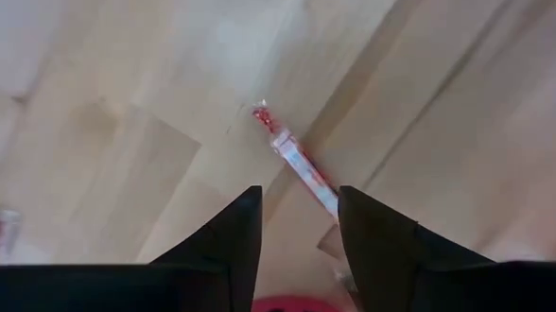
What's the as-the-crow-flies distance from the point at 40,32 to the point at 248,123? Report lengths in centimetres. 11.4 cm or so.
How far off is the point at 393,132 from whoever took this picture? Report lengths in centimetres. Estimated at 16.8 cm.
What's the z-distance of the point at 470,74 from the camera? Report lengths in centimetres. 15.9 cm from the camera.
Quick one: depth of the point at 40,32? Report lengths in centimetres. Close to 15.2 cm.
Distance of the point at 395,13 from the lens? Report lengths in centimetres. Somewhere near 15.0 cm.
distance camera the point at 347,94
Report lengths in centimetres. Around 16.2 cm.
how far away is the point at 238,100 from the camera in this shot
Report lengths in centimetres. Depth: 16.3 cm.
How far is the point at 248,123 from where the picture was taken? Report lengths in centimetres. Close to 16.6 cm.
